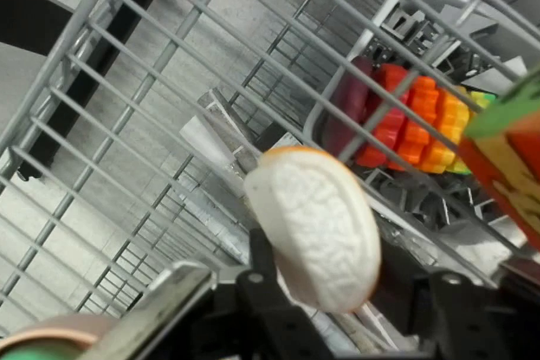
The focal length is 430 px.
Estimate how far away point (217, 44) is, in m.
0.87
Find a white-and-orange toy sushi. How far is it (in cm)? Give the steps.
Pixel: (320, 230)
Opposite edges: (282, 147), (358, 309)
Size in the image = √((358 - 282)² + (309 - 147)²) = 179 px
Actual size ≈ 6.2 cm
Depth = focal length · actual size / size in the image = 430 · 6.2 / 179 = 14.9 cm
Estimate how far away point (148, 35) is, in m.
0.89
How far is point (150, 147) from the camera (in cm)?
93.9
